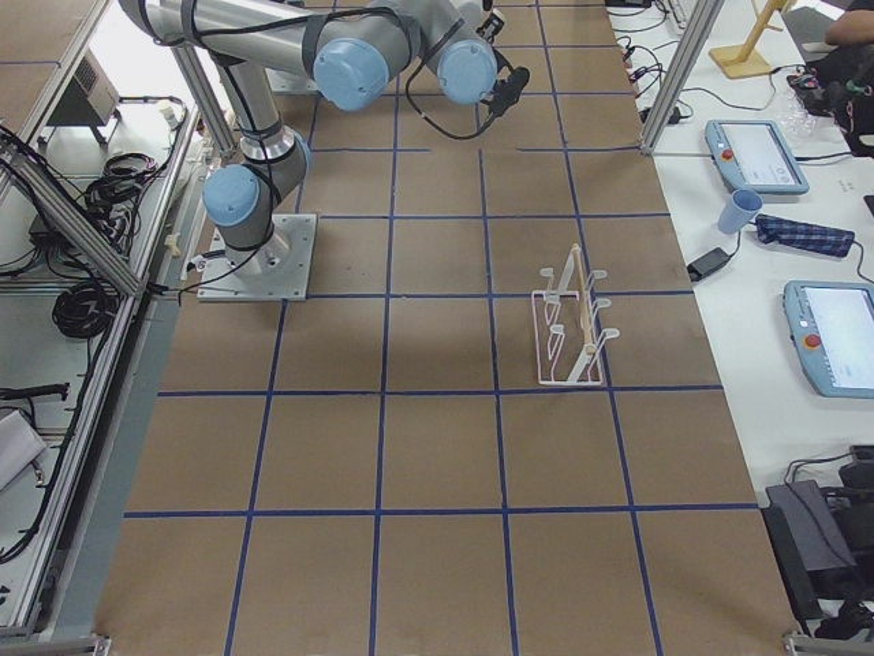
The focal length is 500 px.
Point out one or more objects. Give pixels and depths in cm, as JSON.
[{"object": "blue cup on desk", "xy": [743, 204], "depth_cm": 130.2}, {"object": "white wire cup rack", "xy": [570, 340], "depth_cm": 111.3}, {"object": "blue plaid folded umbrella", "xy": [769, 228], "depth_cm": 133.1}, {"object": "aluminium frame post", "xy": [702, 26], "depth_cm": 110.3}, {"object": "black power adapter", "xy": [712, 260], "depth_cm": 128.9}, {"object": "wooden stand", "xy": [735, 60], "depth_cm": 171.3}]
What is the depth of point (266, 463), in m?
0.988
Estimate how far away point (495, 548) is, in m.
0.913
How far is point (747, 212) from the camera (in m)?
1.297
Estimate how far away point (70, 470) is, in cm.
163.3
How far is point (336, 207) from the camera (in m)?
1.312
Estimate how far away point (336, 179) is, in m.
1.359
